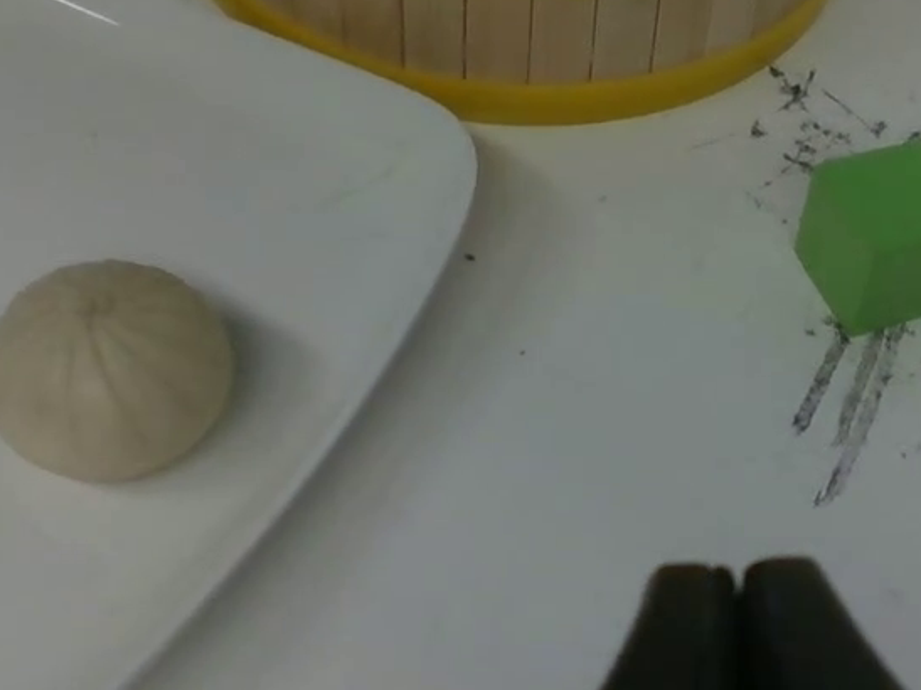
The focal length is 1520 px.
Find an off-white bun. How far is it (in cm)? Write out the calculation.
Location: (108, 349)
Endpoints: (80, 478), (134, 264)
Size in the image = sqrt((134 - 80)^2 + (478 - 264)^2) = 221 px
Physical size ≈ 4.8 cm
Distance from the camera = focal length * physical size / size in the image = 1520 * 4.8 / 221 = 33.0 cm
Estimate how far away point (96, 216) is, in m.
0.40
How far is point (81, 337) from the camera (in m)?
0.33
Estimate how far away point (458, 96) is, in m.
0.44
